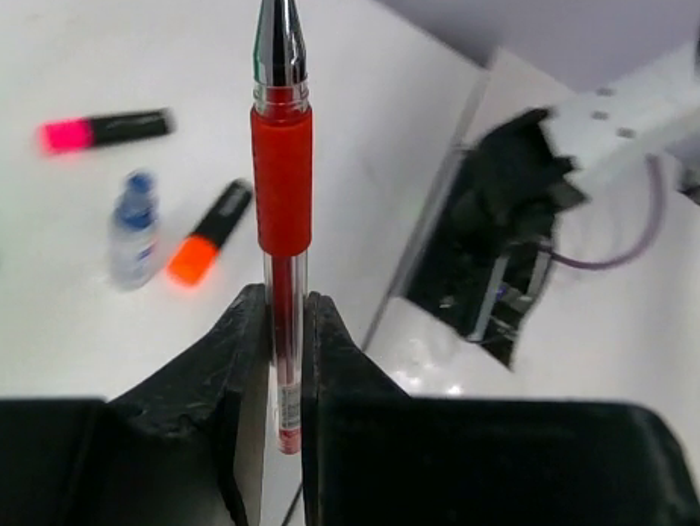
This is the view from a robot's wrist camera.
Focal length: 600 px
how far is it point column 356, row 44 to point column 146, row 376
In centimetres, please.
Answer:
42.6 cm.
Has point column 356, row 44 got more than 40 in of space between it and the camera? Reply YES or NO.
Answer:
NO.
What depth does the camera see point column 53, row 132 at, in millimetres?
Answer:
451 mm.
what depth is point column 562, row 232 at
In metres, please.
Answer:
0.637 m.
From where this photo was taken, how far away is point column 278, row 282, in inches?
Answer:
4.8 in.
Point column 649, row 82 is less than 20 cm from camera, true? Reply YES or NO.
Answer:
NO.
